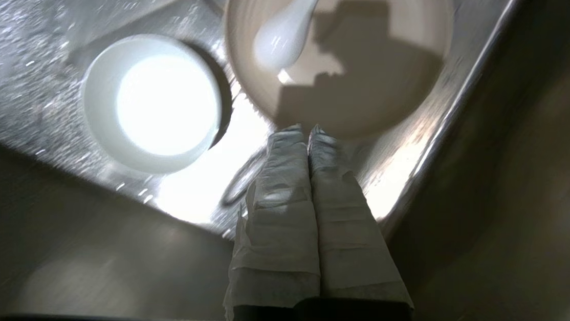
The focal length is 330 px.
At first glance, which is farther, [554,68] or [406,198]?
[406,198]

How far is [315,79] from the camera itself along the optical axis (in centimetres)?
32.5

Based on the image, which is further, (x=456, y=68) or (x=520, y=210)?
(x=456, y=68)

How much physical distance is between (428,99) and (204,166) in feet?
0.761

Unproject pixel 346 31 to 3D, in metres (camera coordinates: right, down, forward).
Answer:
(0.058, -0.123, 0.319)

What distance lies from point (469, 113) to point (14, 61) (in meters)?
0.444

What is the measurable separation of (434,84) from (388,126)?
59 mm

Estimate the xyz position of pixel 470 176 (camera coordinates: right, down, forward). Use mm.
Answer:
(159, 14, 293)

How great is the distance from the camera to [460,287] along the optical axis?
0.256 meters

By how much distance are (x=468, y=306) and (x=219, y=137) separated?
0.249 meters

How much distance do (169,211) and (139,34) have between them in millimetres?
172

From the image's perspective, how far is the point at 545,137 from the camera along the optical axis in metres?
0.241

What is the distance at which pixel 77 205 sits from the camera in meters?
0.320

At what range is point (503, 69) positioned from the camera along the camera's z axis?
308mm

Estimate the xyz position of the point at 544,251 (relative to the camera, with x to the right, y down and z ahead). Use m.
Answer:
(0.158, 0.056, 0.210)

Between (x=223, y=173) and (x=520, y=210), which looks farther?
(x=223, y=173)

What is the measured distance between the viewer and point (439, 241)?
293 millimetres

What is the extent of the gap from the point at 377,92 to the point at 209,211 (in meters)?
0.206

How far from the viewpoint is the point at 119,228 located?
319 millimetres

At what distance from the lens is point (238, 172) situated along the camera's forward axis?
0.339 m

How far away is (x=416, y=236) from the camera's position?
323mm
